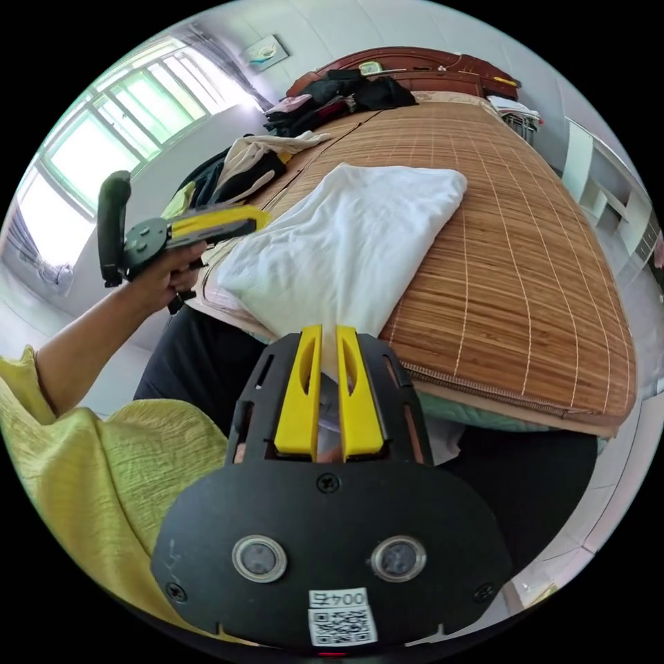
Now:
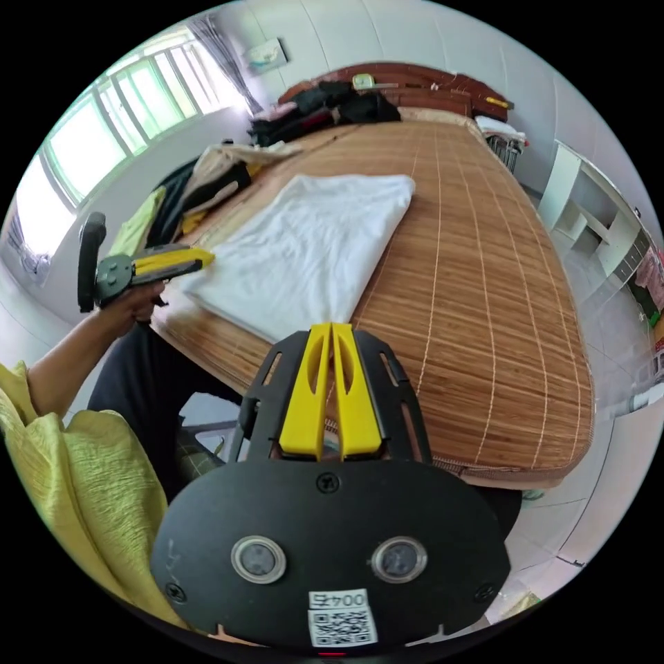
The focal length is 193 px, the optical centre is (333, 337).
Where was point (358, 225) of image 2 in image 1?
[428, 201]
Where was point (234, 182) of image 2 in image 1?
[271, 170]
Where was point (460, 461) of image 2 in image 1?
[561, 404]
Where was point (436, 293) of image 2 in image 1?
[515, 262]
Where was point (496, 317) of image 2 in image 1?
[562, 283]
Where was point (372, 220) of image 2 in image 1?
[439, 197]
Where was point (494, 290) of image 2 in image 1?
[555, 260]
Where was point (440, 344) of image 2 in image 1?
[532, 303]
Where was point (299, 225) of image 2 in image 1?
[366, 201]
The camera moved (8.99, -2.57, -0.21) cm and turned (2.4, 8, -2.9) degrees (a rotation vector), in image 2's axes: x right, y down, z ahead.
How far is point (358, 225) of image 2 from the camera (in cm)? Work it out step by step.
In image 1: (428, 201)
Lens distortion: too large to triangulate
Depth by eye ≈ 28.3 cm
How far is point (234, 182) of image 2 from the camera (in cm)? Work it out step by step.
In image 1: (271, 170)
Lens distortion: too large to triangulate
Depth by eye ≈ 51.1 cm
